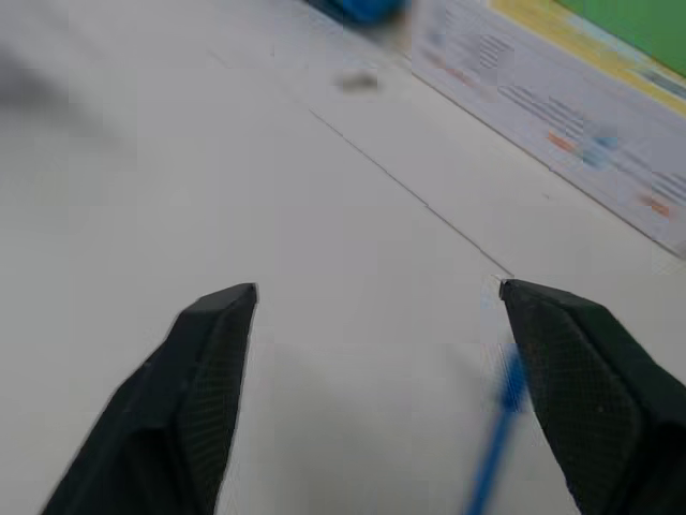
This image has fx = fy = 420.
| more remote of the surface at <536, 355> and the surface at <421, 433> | The surface at <421, 433> |
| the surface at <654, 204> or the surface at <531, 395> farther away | The surface at <654, 204> |
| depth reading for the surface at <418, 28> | 11.2 in |
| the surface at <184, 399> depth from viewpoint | 2.4 in |
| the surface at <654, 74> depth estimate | 9.1 in |
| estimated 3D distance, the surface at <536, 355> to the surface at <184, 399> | 2.7 in |
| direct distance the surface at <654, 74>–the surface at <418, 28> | 5.6 in |
